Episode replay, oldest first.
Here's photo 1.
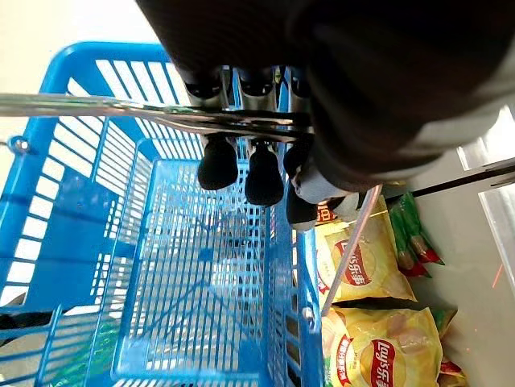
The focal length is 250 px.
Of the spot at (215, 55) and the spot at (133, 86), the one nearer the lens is the spot at (215, 55).
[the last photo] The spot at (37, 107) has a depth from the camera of 9 cm.
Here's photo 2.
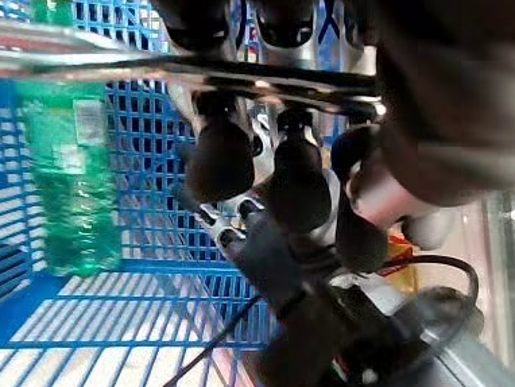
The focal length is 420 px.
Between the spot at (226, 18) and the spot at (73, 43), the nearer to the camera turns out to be the spot at (226, 18).
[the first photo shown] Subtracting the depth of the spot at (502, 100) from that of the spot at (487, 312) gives 30 cm.
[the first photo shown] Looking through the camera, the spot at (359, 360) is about 41 cm away.
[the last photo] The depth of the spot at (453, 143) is 7 cm.
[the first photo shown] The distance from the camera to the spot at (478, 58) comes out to 4 cm.
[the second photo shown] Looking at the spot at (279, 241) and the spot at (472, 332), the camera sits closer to the spot at (472, 332).
